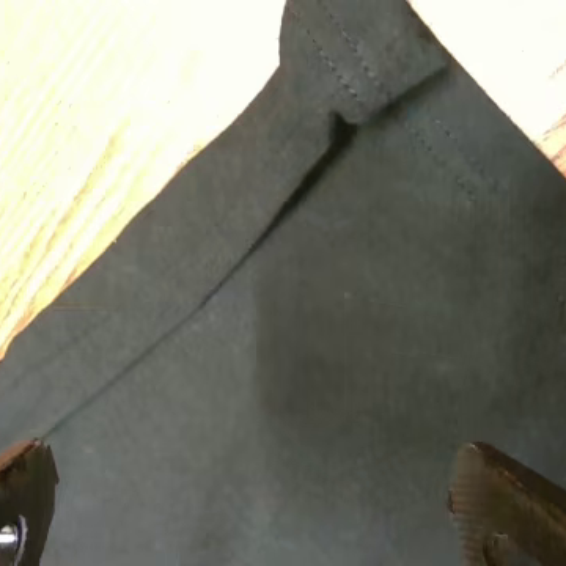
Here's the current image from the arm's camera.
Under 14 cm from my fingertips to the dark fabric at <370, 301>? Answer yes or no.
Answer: yes
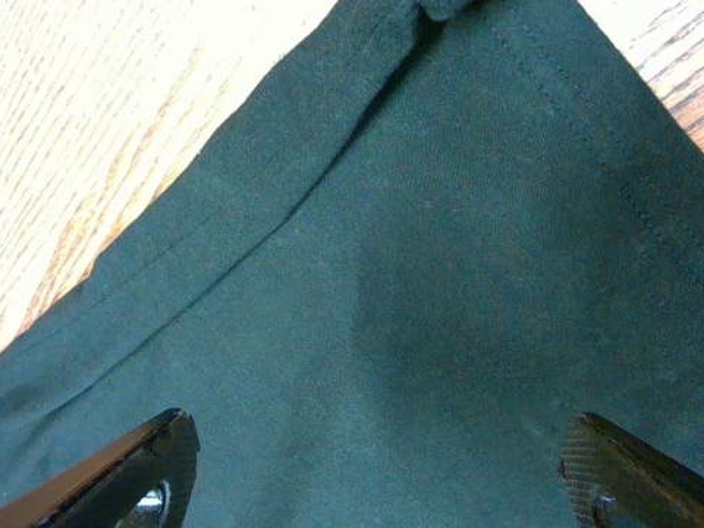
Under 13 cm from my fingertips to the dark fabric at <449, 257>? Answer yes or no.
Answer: yes
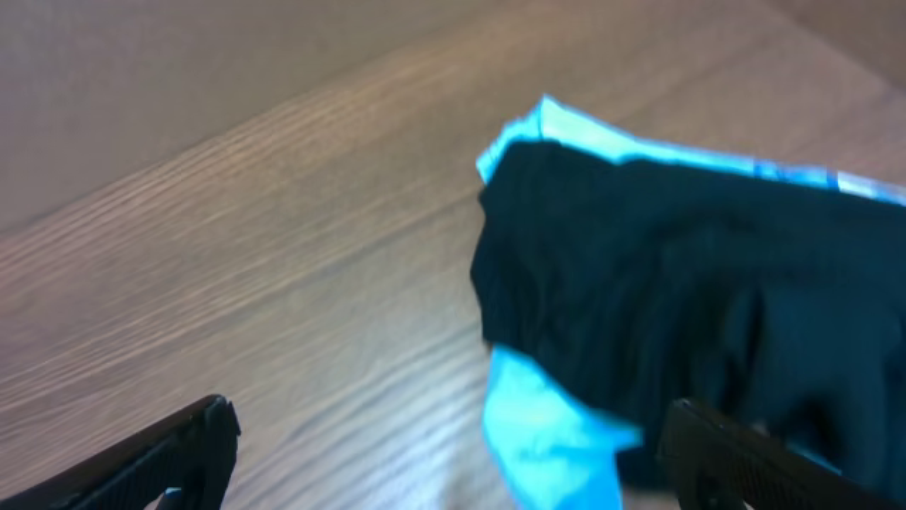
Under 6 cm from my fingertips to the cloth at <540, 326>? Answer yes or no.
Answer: no
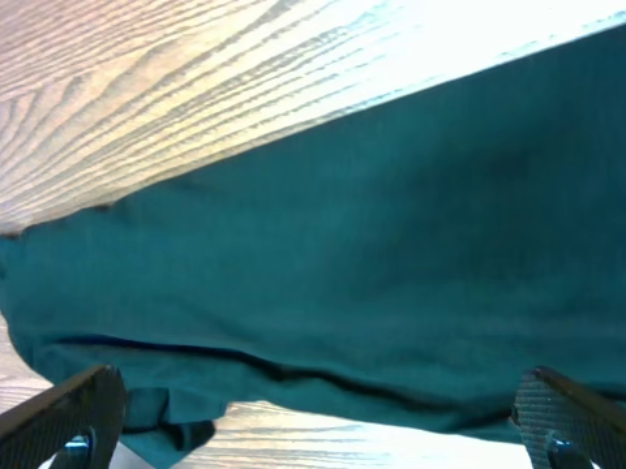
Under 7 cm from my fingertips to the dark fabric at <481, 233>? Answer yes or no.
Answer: no
